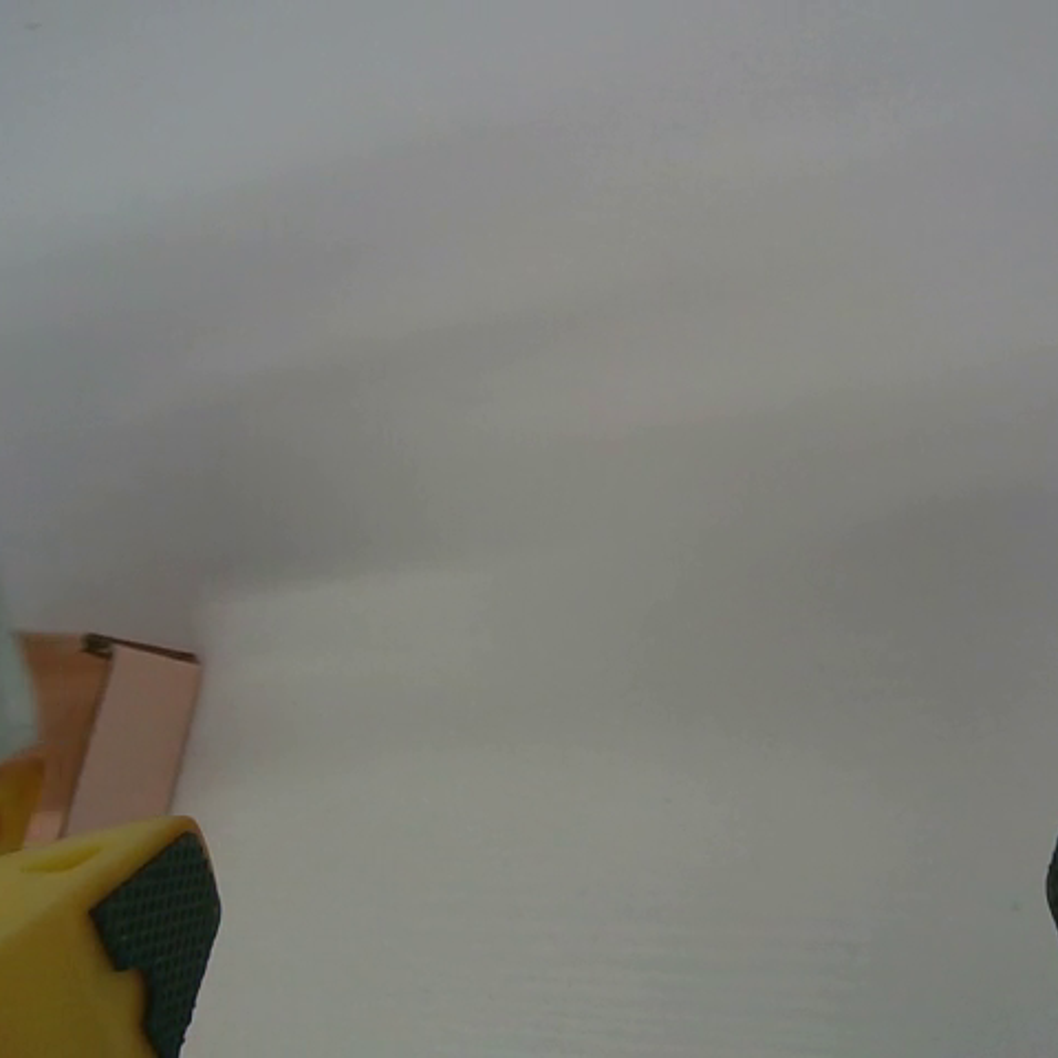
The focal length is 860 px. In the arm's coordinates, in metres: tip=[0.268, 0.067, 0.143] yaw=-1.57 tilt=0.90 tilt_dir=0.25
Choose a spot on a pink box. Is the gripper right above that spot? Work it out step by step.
Pink box: at (128, 739)
Going straight down, the gripper lands at: (793, 876)
Error right in the image ≈ -0.186 m
Error up in the image ≈ 0.038 m
Image right, in the arm's axes = (cos(yaw), sin(yaw)) = (cos(-1.57), sin(-1.57)) = (0.001, -1.000)
Image up, in the arm's axes = (-sin(yaw), cos(yaw)) = (1.000, 0.001)
Move = error right · image right + error up · image up = -0.186 · (0.001, -1.000) + 0.038 · (1.000, 0.001) = (0.038, 0.186) m
New position = tip + move = (0.268, 0.067) + (0.038, 0.186) = (0.306, 0.253) m
Length of the move = √(0.038² + 0.186²) = 0.190 m
Lined up (within 0.02 m)? 0.190 ≥ 0.02, so no
